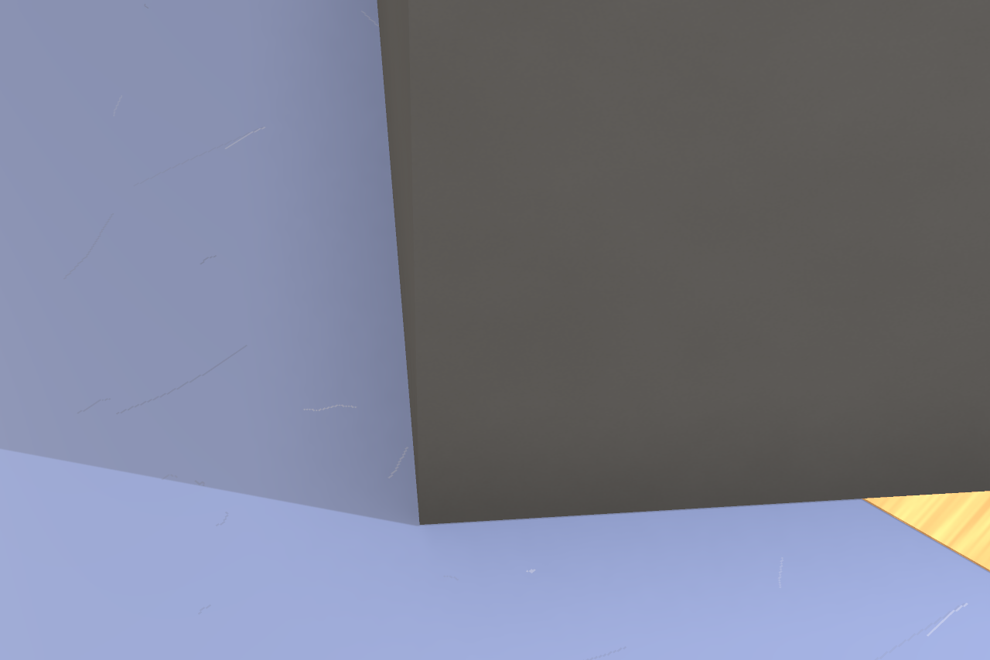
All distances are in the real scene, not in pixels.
the spot at pixel <872, 398>–the spot at pixel <198, 355> distance: 6.5 inches.
nearest pick (the spot at pixel <388, 248>, the spot at pixel <622, 1>): The spot at pixel <622, 1>.
depth at the spot at pixel <587, 22>: 17.4 inches.
the spot at pixel <797, 19> to the spot at pixel <41, 576> dist: 8.3 inches.
